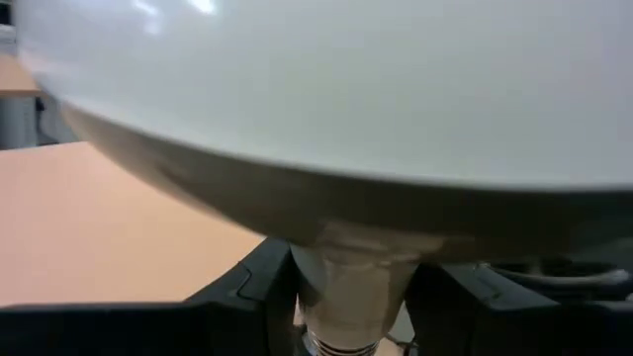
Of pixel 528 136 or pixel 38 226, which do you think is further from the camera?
pixel 38 226

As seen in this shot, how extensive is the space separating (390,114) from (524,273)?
0.809 ft

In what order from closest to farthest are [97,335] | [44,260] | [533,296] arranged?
1. [97,335]
2. [533,296]
3. [44,260]

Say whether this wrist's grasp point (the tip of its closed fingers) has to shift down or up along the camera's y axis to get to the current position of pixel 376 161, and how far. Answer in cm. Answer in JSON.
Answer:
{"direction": "up", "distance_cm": 2.2}

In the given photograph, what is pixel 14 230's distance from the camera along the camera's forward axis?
0.567 metres

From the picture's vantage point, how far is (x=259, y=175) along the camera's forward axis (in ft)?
0.163

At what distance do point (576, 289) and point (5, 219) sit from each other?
84.2cm

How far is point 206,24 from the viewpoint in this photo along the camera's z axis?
0.176 ft

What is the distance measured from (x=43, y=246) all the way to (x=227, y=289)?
2.239 ft

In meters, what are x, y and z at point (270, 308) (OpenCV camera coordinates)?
(-0.009, 0.024, 0.061)

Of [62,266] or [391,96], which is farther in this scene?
[62,266]

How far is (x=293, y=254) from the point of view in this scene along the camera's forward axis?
0.081 m

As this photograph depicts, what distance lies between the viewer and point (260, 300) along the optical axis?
0.058 meters

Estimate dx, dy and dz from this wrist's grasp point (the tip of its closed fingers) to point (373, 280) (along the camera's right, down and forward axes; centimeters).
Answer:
(0.3, 0.5, -3.2)

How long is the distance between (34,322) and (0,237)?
73.2cm

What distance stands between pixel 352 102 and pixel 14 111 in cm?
207.6

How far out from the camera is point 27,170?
0.735 m

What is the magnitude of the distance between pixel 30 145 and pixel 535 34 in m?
2.138

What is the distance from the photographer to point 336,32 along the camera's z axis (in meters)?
0.050

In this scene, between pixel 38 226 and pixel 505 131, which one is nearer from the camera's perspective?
pixel 505 131

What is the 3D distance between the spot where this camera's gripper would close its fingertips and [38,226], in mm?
720

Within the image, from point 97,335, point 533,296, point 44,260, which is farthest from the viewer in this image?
point 44,260

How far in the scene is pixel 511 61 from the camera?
0.157ft

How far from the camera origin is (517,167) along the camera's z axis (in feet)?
0.150

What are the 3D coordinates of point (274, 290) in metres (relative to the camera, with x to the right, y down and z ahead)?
(-0.009, 0.022, 0.064)

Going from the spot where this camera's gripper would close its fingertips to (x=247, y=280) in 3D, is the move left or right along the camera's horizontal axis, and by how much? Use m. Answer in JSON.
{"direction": "left", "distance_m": 0.025}

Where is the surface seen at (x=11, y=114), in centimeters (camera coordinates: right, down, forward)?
(-144.7, -31.4, 149.2)
